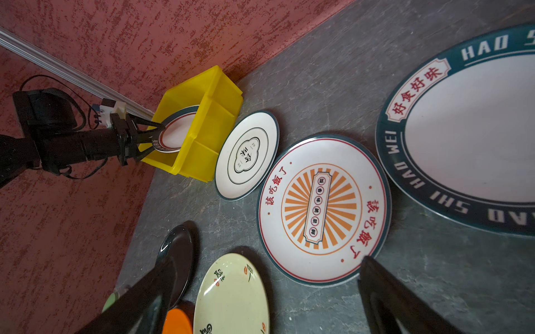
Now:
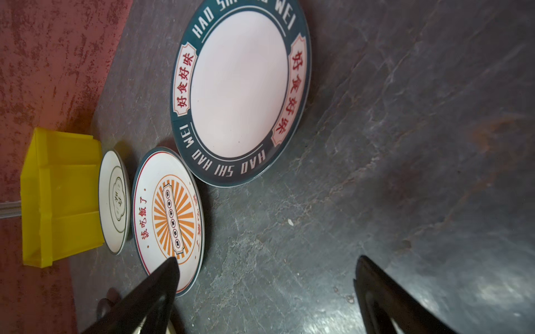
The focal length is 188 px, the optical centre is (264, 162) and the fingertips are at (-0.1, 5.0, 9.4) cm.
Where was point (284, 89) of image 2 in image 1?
out of view
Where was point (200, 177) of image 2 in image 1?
[406, 191]
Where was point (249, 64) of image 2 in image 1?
out of view
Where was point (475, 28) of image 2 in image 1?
out of view
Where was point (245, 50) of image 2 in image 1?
out of view
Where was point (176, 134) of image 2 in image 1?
[379, 135]
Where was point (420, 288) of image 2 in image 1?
out of view
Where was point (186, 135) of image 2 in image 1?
[391, 141]
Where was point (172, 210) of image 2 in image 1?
[321, 198]
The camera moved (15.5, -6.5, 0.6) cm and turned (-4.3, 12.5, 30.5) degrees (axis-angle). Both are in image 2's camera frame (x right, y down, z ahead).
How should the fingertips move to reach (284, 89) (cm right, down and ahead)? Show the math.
Same point in image 1: out of view, so can't triangulate
Depth by eye: about 15.4 cm
Right of the camera: about 1.7 cm
Down from the camera: about -5.6 cm
Offset = (right, down, depth) - fingertips = (1.7, -5.6, 15.4) - (-0.1, 5.0, 9.4) = (1.8, -10.6, 6.0) cm
Is that point where the fingertips would close? no
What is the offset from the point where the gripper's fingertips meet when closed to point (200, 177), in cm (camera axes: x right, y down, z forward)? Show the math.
Same point in image 1: (406, 191)
Lens distortion: small
Corrected for the turn = (406, 191) rotated by (4.3, -12.5, -30.5) degrees = (344, 118)
Disparity in x = 344 - 200 = 144 px
Pixels from centre = 344 - 264 = 80 px
Depth = (focal length * move right - pixels from centre * move ahead) / disparity = (188 * 15.5 - 80 * 0.6) / 144 = (2914 - 48) / 144 = 2866 / 144 = 19.9 cm
Right of the camera = (x - centre x) * depth / focal length = (200 - 264) * 19.9 / 188 = -6.8 cm
Down from the camera = (y - centre y) * depth / focal length = (177 - 162) * 19.9 / 188 = 1.6 cm
Offset = (right, down, depth) - fingertips = (-6.8, 1.6, 19.9) - (-0.1, 5.0, 9.4) = (-6.7, -3.4, 10.5) cm
Is that point where the fingertips would close? no
